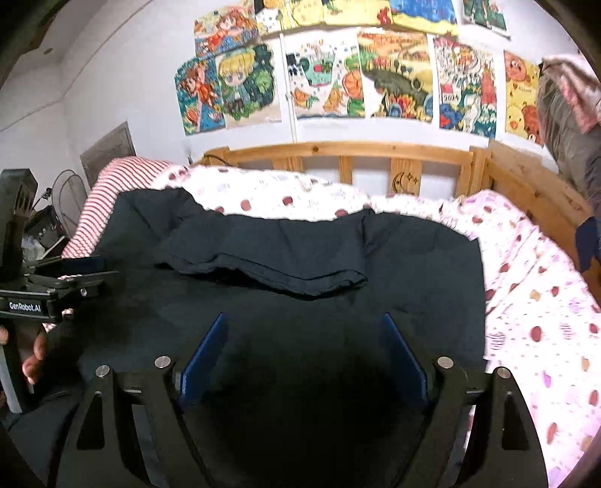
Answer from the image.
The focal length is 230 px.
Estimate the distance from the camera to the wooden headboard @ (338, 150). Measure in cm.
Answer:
74.3 cm
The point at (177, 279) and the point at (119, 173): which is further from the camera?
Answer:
the point at (119, 173)
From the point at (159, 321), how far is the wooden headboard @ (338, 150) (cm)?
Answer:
75.7 cm
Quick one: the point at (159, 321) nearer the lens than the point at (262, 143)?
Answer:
yes
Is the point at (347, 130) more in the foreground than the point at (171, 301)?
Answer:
no
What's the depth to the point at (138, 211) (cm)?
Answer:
26.9 cm
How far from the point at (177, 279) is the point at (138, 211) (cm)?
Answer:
15.4 cm
